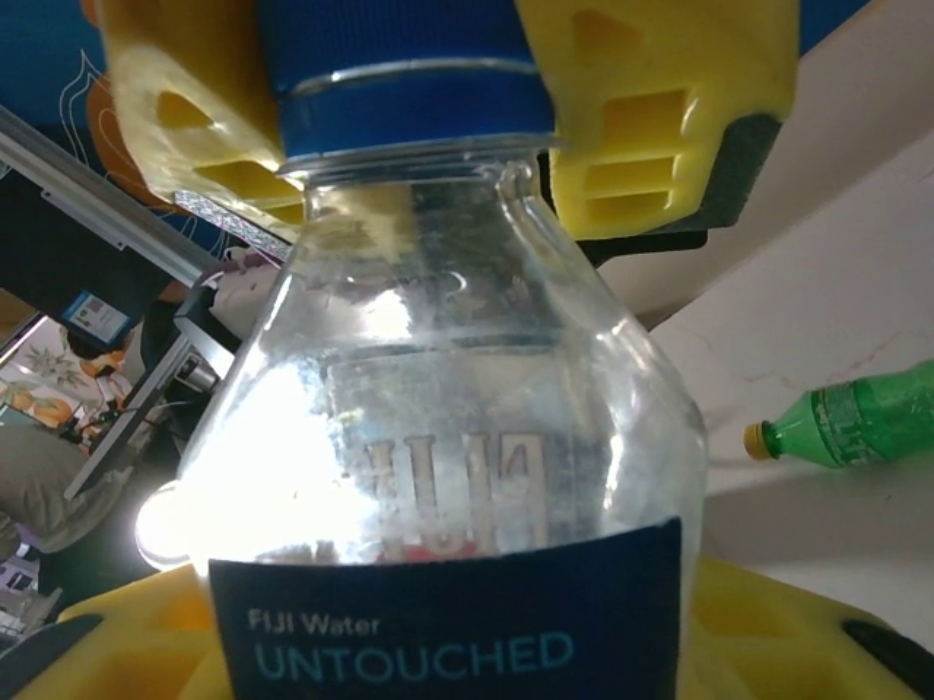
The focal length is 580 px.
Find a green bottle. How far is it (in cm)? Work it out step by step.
Pixel: (870, 419)
Opposite edges: (834, 386), (854, 464)
Span in the image = √((854 − 834)² + (464 − 386)²) = 81 px
True span ≈ 5.7 cm
Depth = focal length × true span ÷ span in the image = 580 × 5.7 ÷ 81 = 40.8 cm
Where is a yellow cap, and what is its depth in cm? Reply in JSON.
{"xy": [753, 441], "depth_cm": 46.2}
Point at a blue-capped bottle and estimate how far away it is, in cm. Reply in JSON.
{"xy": [442, 470], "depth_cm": 4.3}
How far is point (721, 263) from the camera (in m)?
0.705
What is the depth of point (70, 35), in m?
0.553
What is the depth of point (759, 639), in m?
0.061
